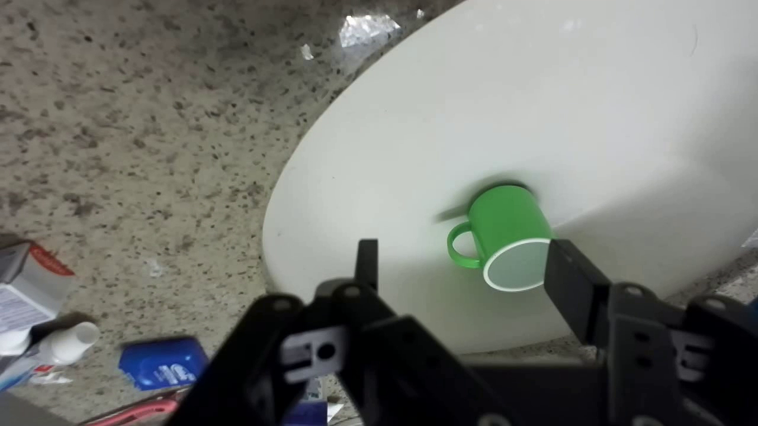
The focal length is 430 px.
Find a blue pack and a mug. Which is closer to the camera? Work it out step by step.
Blue pack: at (163, 362), depth ~ 30.0 cm
Mug: at (507, 215), depth ~ 41.0 cm
Comparison: 30.0 < 41.0
Closer to the camera: blue pack
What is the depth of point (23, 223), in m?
0.225
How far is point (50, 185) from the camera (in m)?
0.213
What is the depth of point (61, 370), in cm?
31.2
